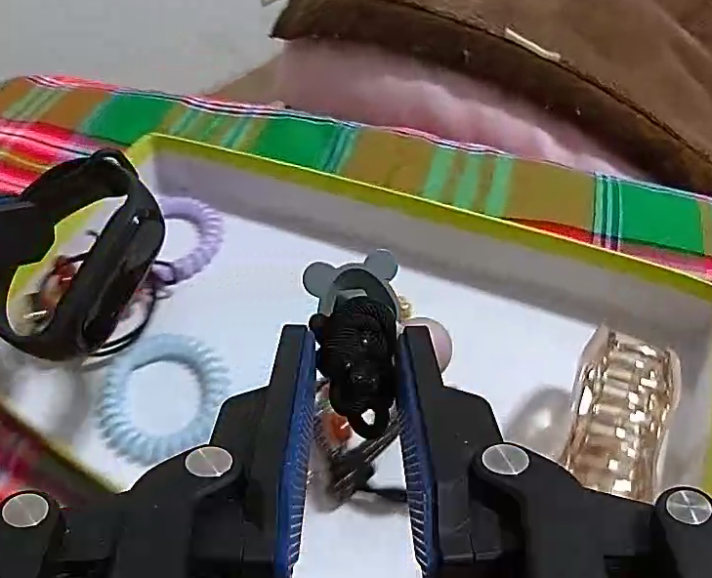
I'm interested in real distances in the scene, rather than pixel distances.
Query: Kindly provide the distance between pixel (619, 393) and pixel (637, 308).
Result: 7.3 cm
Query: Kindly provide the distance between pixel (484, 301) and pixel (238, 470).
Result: 18.3 cm
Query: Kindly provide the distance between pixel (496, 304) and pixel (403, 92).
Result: 18.9 cm
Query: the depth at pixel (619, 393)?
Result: 16.3 cm
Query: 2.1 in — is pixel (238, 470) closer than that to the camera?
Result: nope
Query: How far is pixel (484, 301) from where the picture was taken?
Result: 24.6 cm
